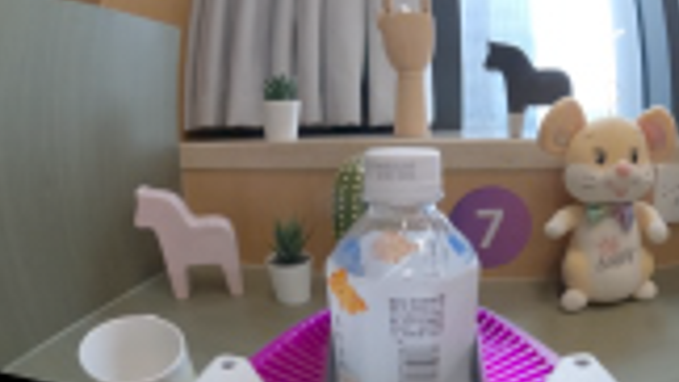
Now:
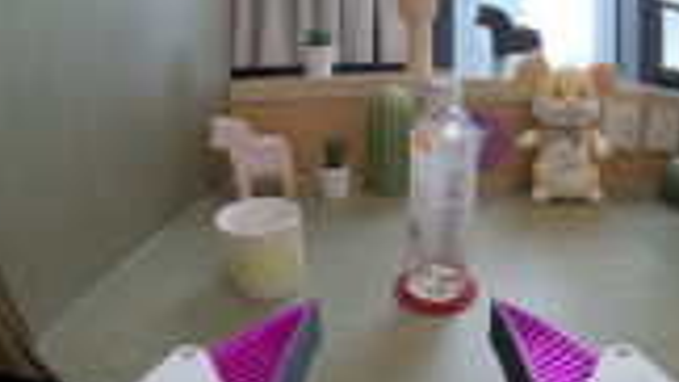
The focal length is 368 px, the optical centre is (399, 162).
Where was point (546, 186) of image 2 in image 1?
[584, 288]
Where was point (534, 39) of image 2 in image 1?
[562, 83]
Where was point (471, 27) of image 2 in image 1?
[481, 81]
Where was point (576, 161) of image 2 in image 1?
[625, 250]
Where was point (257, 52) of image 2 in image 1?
[225, 109]
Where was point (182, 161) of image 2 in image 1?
[107, 239]
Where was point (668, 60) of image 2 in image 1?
out of view
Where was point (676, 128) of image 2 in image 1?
out of view
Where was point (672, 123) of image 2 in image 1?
out of view
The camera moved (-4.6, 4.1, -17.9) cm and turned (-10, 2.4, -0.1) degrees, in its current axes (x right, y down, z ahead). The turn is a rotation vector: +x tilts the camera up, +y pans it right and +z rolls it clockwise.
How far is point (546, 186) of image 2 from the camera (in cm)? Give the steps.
Same point in image 1: (584, 288)
Lens distortion: too large to triangulate
Estimated depth ≈ 59.6 cm
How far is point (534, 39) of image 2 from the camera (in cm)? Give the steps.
Same point in image 1: (562, 83)
Lens distortion: too large to triangulate
Estimated depth ≈ 67.0 cm
